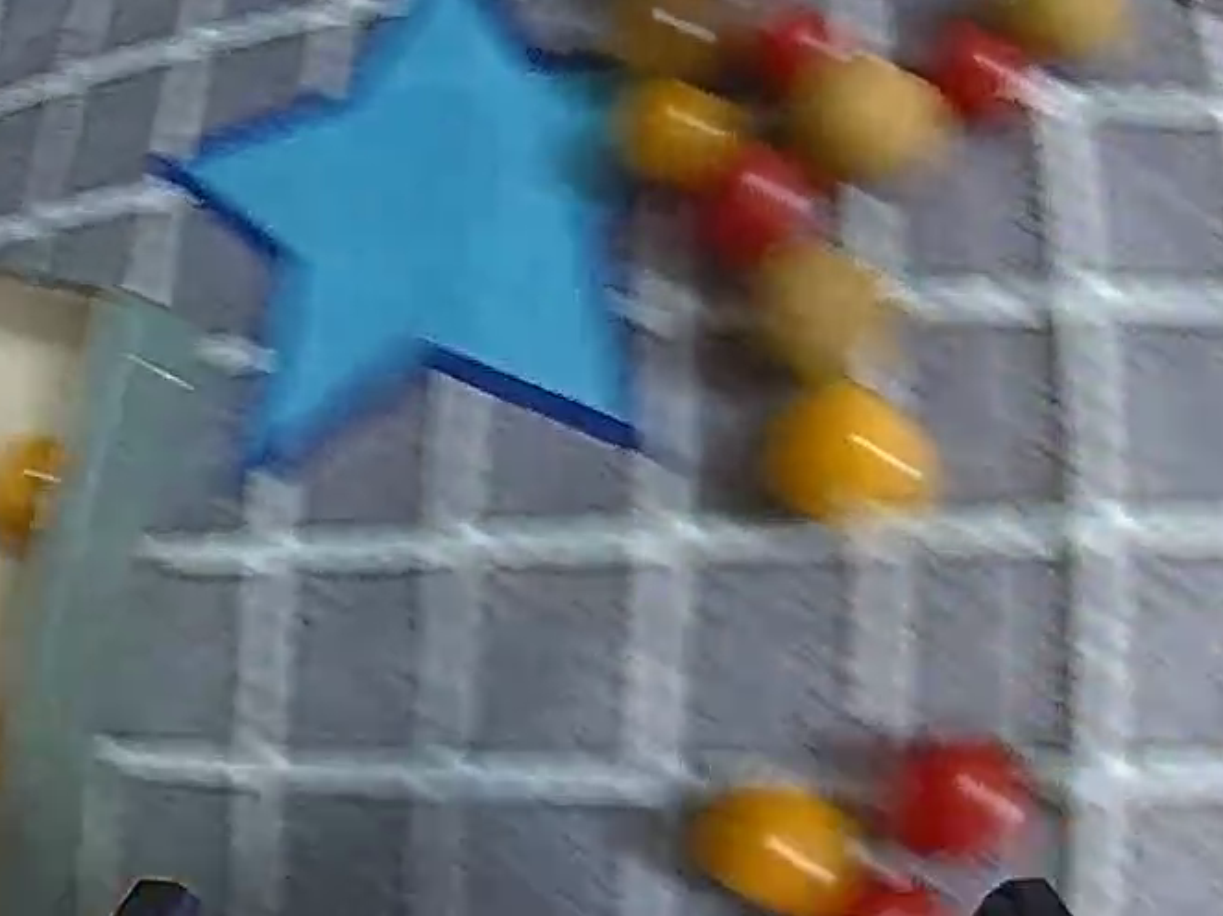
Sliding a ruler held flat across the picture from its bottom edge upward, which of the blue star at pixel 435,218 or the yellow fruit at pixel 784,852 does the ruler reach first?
the yellow fruit

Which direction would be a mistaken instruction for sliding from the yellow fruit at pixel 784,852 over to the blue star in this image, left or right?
right

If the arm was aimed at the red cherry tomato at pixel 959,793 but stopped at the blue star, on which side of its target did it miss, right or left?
left

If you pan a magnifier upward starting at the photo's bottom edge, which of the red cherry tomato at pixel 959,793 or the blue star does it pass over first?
the red cherry tomato

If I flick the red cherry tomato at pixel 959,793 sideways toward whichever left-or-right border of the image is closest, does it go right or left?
right

